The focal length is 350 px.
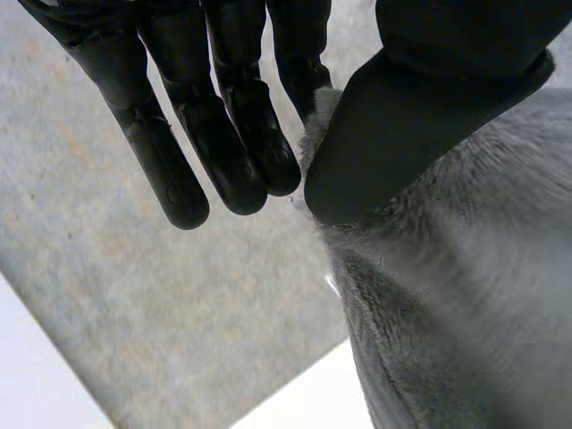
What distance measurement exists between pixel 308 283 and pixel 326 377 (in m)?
0.176

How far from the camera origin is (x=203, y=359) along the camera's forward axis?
2.192 ft

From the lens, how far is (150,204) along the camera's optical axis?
0.652m

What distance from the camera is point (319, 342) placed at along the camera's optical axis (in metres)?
0.709

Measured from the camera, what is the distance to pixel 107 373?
0.637 meters

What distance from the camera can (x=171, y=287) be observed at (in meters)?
0.658

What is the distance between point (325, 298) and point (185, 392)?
32.4 cm

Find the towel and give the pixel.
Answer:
[448, 267]

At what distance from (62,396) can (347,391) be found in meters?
0.471

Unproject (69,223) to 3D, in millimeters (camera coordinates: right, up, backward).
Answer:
(-391, -12, -626)

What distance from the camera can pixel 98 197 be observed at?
25.01 inches

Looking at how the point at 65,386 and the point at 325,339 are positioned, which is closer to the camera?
the point at 65,386

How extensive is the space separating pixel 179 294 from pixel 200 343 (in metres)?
0.103

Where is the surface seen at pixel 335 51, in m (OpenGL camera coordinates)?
(0.100, 0.342, -0.719)

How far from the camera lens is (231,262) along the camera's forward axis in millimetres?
679

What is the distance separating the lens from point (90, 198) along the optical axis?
0.633 meters
